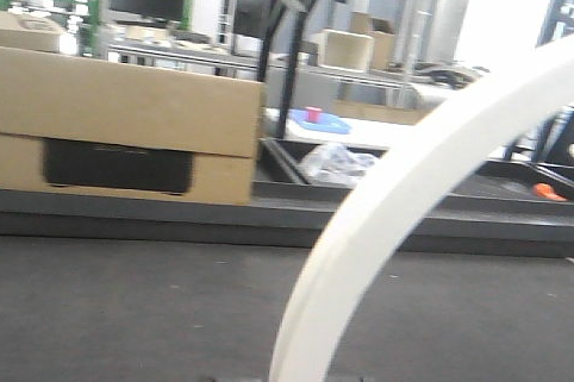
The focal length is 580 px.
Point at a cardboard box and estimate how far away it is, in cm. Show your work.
Location: (55, 123)
Edges: (103, 194), (115, 63)
Size in the image = √((115 − 103)² + (194 − 63)²) = 132 px
True size ≈ 20.8 cm
Distance = focal length × true size ÷ size in the image = 580 × 20.8 ÷ 132 = 91.4 cm
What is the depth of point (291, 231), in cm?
106.1
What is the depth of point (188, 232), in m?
1.01
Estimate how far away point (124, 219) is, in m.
0.98
